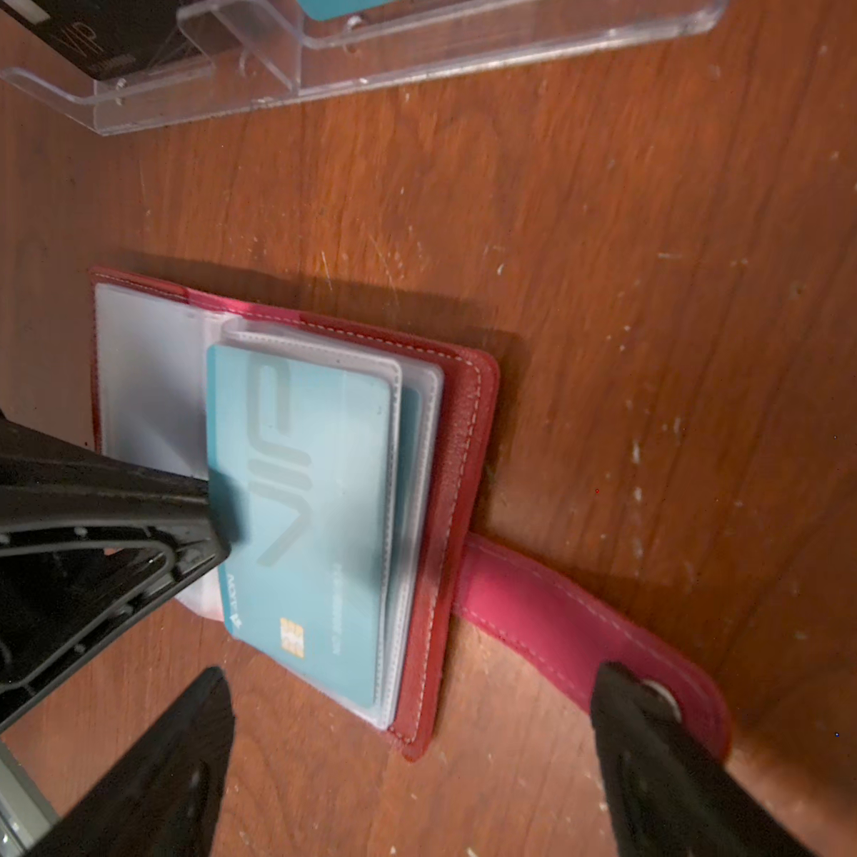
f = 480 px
Prompt: Turn this photo 90° to the right: does the teal credit card at column 298, row 421 end up above or below the black VIP card at column 118, row 37?
a) above
b) below
Response: b

Prompt: Is pulling the teal credit card at column 298, row 421 to the right in the photo a way to move it away from the black VIP card at column 118, row 37?
a) yes
b) no
Response: a

Prompt: If the photo were a map with north at the top, would the teal credit card at column 298, row 421 be south of the black VIP card at column 118, row 37?
a) yes
b) no
Response: a

